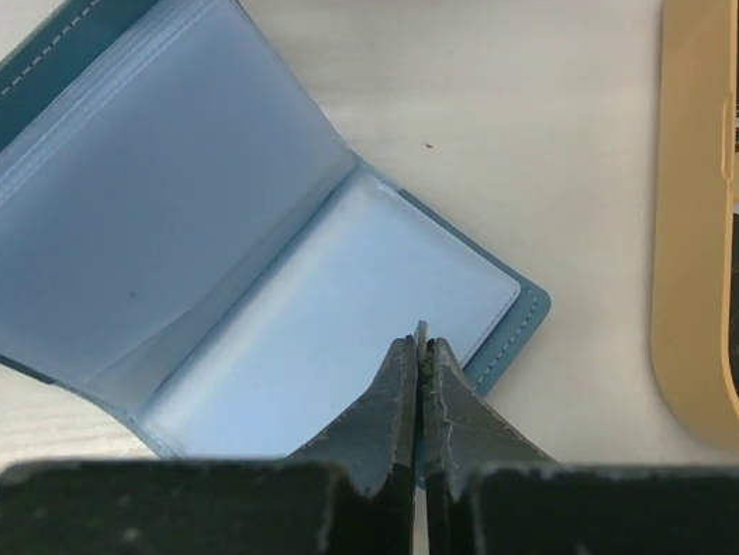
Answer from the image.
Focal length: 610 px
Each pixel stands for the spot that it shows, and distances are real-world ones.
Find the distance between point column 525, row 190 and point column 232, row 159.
9.5 cm
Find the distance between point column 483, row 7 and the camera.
20.2 cm
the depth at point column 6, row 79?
13.4 cm
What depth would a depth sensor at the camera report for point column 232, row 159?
15.9 cm
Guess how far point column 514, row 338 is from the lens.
16.6 cm
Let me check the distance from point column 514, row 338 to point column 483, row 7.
11.4 cm
